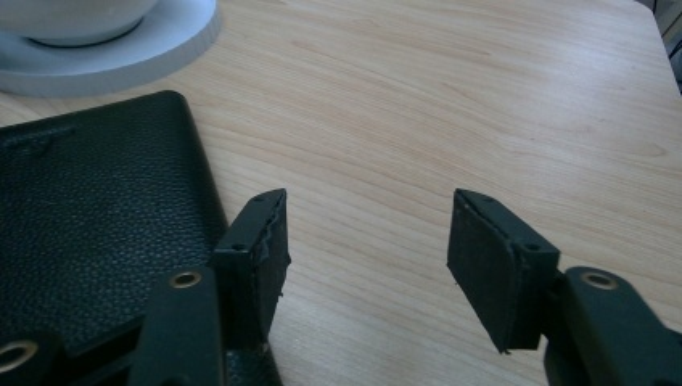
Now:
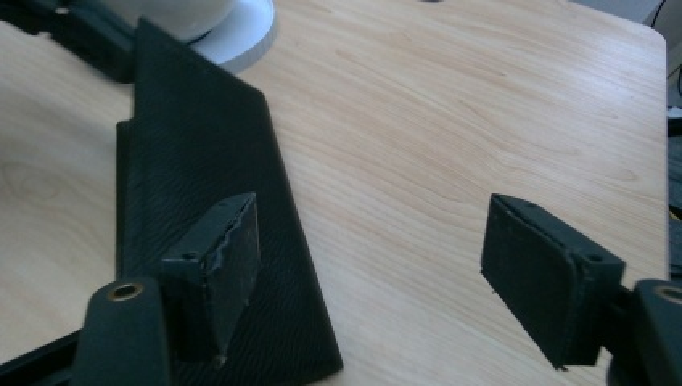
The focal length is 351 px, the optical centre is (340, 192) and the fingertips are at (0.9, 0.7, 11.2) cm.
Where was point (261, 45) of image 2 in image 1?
[201, 41]
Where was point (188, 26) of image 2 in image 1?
[100, 23]
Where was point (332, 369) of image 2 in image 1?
out of view
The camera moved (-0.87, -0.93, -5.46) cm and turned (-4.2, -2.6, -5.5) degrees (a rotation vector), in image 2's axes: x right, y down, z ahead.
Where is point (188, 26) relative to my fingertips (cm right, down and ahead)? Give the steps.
Match in image 1: (100, 23)
Lens distortion: small
Without the rotation = (100, 23) rotated by (4.2, 2.6, 5.5) degrees = (132, -27)
Parallax in x = 132 - 188 = -56 px
Pixels from centre = 132 - 340 = -208 px
Depth = (focal length * move right - pixels from centre * move ahead) / parallax = (351 * (-0.87) - (-208) * (-5.46)) / (-56) = (-305.37 - 1135.68) / (-56) = -1441.05 / (-56) = 25.7 cm
Right of the camera ~ -11.2 cm
Down from the camera ~ -12.3 cm
Offset = (right, down, depth) - fingertips = (-11.2, -12.3, 25.7) - (0.9, 0.7, 11.2) = (-12.1, -13.0, 14.5) cm
Between the fingers? no
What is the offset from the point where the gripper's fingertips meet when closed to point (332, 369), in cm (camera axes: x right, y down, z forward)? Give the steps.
Match in image 1: out of view, so can't triangulate
Depth ~ 16.5 cm
Right of the camera = (x - centre x) * depth / focal length = (332 - 340) * 16.5 / 351 = -0.4 cm
Down from the camera = (y - centre y) * depth / focal length = (369 - 192) * 16.5 / 351 = 8.3 cm
Offset = (right, down, depth) - fingertips = (-0.4, 8.3, 16.5) - (0.9, 0.7, 11.2) = (-1.3, 7.6, 5.3) cm
Between the fingers? no
